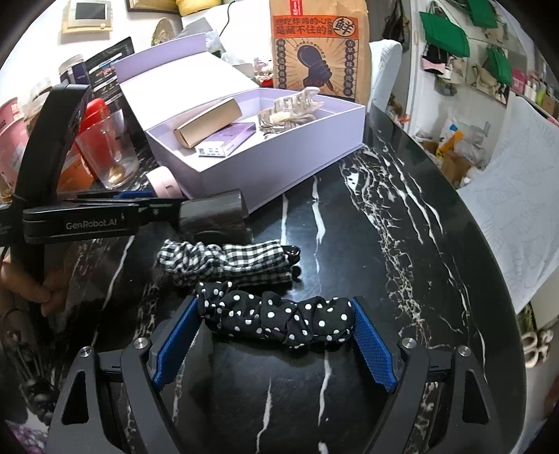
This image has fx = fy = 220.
> Is the separation between the spot at column 246, row 144 and the camera under 46 centimetres?
Yes.
> Is the separation between the spot at column 139, row 119 and the camera under 20 centimetres?
No.
> Is the separation between the spot at column 212, row 185 and the camera under 30 centimetres?
Yes.
> Is the separation between the spot at column 135, row 192 and the camera under 14 centimetres?
No.
> Is the separation between the spot at column 128, row 327 and the camera under 28 centimetres?
Yes.
> Is the separation between the spot at column 284, row 300 and the camera under 4 centimetres?
No.
> How far away from the viewer does the spot at column 365, row 294 sit? Measure in cm. Number only.
12.8
